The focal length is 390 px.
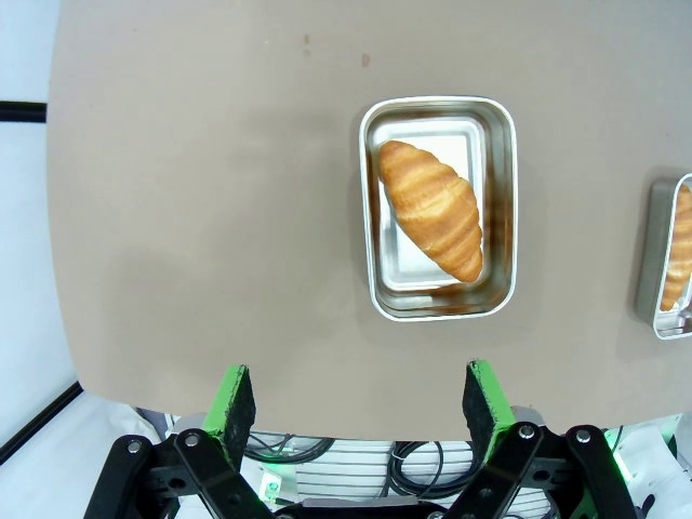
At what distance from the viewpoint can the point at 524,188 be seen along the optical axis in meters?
0.35

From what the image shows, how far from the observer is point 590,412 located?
417 millimetres

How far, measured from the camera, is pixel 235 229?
1.223ft

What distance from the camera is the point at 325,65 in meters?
0.33

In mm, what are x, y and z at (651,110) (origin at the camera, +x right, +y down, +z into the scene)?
(337, -170, 313)

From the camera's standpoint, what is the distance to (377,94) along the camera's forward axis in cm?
33.2

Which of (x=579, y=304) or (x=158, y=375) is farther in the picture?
(x=158, y=375)

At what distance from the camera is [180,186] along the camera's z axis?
36.3 centimetres

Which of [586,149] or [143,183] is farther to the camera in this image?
[143,183]

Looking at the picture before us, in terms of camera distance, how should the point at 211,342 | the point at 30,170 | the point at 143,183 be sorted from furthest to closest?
the point at 30,170 > the point at 211,342 > the point at 143,183

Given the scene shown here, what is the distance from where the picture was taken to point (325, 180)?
1.168ft

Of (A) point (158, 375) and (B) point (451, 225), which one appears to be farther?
(A) point (158, 375)

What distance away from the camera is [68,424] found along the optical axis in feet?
3.72

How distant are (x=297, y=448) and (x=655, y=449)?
0.69m

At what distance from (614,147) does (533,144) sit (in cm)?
10.1

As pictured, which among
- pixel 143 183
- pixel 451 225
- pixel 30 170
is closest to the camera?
pixel 451 225

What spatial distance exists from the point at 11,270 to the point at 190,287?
3.240 ft

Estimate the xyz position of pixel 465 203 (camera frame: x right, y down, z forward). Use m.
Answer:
(0.099, -0.051, 0.312)

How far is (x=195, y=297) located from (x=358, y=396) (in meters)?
0.21

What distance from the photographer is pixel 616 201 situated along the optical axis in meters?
0.34

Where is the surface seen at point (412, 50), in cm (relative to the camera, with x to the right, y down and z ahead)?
(6.1, -19.7, 31.9)

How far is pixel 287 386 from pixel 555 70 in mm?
436

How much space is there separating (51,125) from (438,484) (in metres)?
0.80
